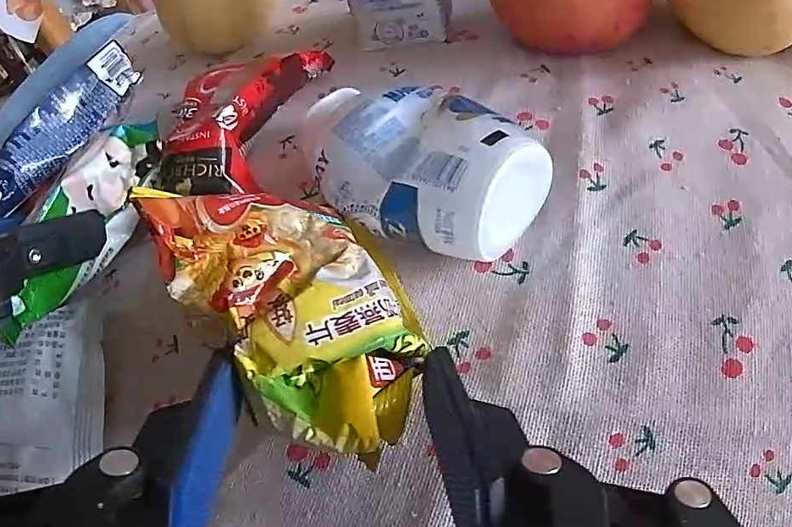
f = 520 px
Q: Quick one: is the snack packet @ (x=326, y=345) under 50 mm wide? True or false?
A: true
